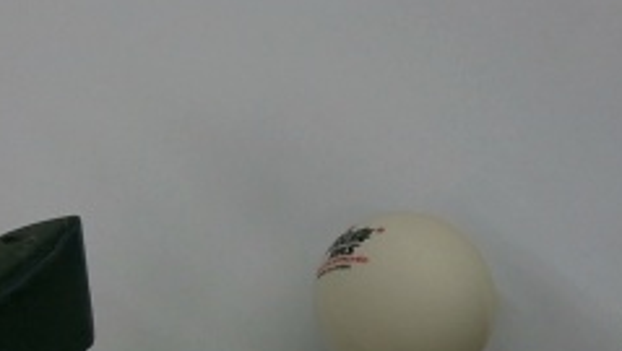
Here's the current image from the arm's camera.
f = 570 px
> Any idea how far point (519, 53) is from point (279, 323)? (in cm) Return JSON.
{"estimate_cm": 13.0}
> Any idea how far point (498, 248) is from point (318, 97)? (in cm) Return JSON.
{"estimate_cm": 7.2}
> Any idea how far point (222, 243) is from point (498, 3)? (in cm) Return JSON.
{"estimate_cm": 14.2}
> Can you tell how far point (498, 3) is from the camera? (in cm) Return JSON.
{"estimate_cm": 21.6}
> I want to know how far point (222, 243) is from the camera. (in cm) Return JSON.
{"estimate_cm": 15.2}
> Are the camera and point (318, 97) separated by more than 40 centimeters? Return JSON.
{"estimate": false}
